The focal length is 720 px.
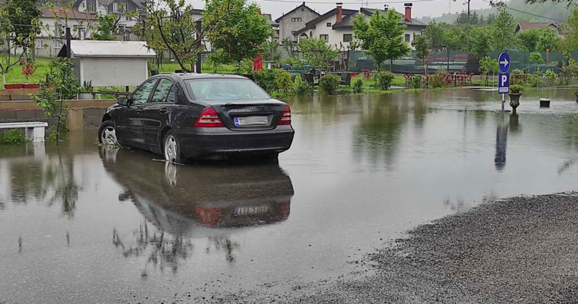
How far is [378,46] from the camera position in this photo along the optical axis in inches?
1673

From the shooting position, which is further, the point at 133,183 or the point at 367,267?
the point at 133,183

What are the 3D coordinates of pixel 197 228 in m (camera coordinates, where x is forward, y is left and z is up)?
(6.89, 0.87, -0.73)

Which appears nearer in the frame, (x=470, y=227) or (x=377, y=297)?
(x=377, y=297)

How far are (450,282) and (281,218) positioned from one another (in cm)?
244

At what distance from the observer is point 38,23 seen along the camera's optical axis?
26047mm

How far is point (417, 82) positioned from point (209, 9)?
1406cm

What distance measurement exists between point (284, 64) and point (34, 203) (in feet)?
153

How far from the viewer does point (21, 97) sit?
19.8 metres

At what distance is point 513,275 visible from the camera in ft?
17.6

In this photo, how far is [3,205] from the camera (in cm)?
793

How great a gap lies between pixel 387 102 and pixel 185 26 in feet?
29.6

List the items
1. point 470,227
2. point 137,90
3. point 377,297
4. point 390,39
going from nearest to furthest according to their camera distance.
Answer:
point 377,297, point 470,227, point 137,90, point 390,39

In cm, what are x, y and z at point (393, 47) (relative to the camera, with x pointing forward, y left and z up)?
(4259, -621, 621)

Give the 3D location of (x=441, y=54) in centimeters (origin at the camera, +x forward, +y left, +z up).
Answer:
(5866, -1247, 795)

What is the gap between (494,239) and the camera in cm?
643

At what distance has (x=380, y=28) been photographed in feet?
141

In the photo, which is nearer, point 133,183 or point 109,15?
point 133,183

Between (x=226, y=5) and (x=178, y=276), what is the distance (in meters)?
14.2

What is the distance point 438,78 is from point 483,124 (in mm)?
21509

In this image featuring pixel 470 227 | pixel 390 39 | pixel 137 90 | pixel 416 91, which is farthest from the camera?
pixel 390 39

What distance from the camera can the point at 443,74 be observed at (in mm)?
39781

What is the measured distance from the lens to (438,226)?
275 inches
